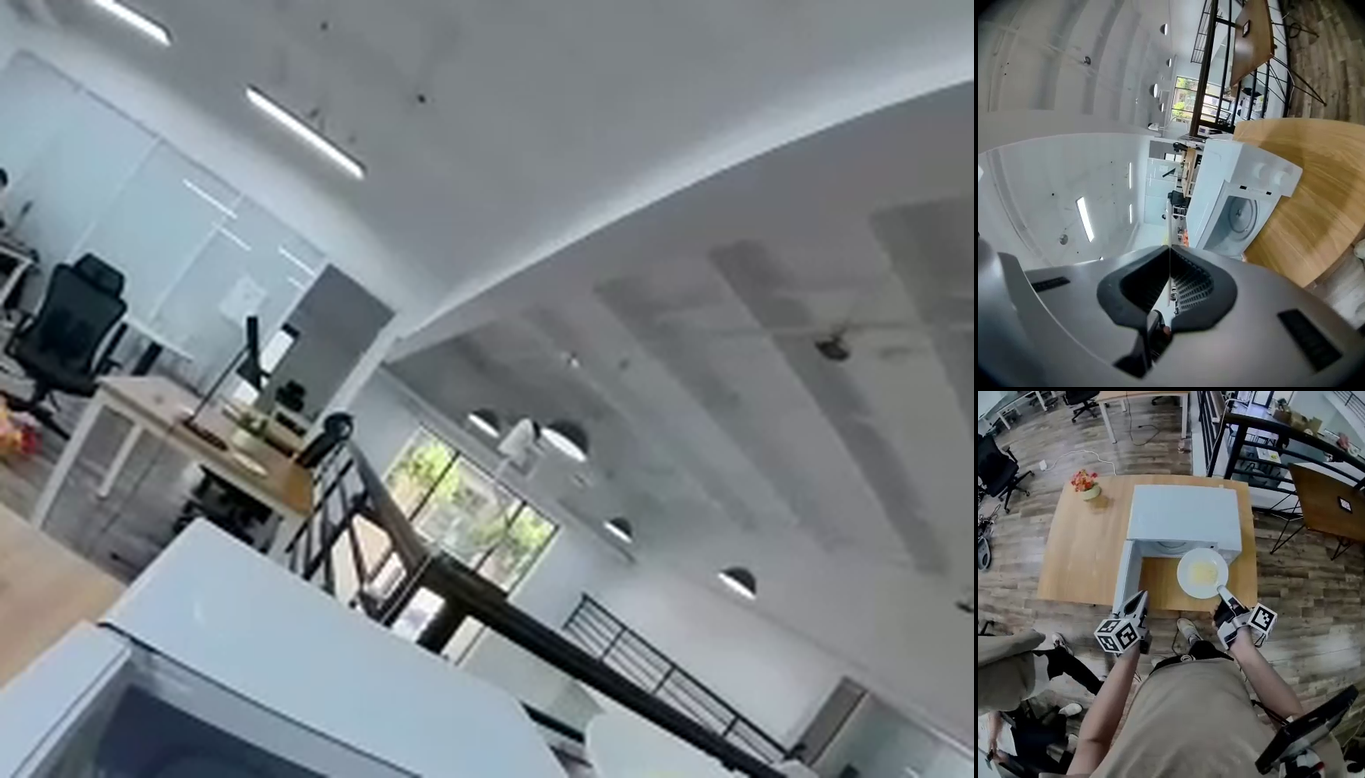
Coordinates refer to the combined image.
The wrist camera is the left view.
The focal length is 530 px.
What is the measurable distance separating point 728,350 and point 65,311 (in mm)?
4570

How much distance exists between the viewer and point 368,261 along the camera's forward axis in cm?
537.2

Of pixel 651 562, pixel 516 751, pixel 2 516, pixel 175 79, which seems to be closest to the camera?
pixel 516 751

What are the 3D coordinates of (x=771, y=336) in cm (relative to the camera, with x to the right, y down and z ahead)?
(202.3, -44.9, 365.8)

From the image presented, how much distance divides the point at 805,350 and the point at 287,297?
14.643 ft

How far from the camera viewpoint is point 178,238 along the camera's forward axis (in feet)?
15.27

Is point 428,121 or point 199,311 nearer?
point 428,121

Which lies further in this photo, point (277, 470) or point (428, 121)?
point (428, 121)

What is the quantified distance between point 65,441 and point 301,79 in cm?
351.0

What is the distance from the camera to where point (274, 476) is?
221.0 cm

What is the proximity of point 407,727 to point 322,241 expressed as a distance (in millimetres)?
5374

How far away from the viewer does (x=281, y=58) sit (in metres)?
4.28

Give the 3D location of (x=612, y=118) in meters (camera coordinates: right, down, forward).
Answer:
(0.729, -1.648, 3.145)

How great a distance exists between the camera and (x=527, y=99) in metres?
3.44

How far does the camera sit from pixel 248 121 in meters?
4.88

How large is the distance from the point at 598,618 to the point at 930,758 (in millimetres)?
4317

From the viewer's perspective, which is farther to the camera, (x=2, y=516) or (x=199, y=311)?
(x=199, y=311)

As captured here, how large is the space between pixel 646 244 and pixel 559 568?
4.77m

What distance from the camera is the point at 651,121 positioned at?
9.820 ft

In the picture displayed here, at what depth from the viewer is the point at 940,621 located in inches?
170.08

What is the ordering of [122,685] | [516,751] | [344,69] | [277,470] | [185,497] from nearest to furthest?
[122,685]
[516,751]
[277,470]
[185,497]
[344,69]

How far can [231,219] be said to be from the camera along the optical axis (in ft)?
15.97

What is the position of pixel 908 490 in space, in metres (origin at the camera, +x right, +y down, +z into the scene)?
(3.510, 0.665, 3.713)
